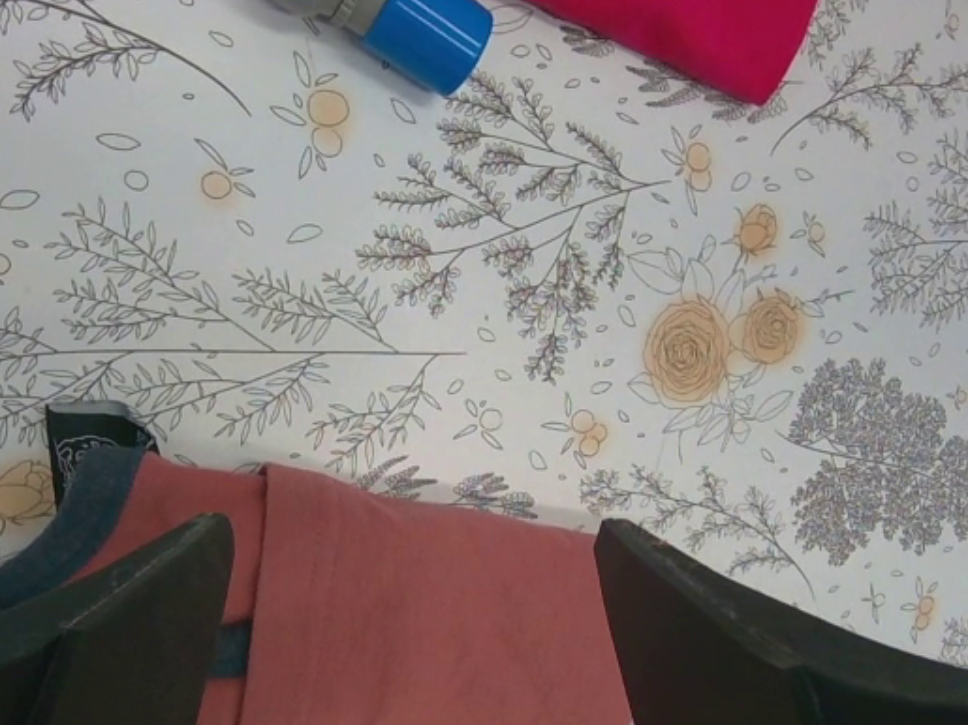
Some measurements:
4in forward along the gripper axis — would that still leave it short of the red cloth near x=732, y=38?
yes
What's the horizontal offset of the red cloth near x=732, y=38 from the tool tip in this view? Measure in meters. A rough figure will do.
0.11m right
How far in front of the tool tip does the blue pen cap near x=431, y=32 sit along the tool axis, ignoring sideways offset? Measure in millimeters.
about 144mm
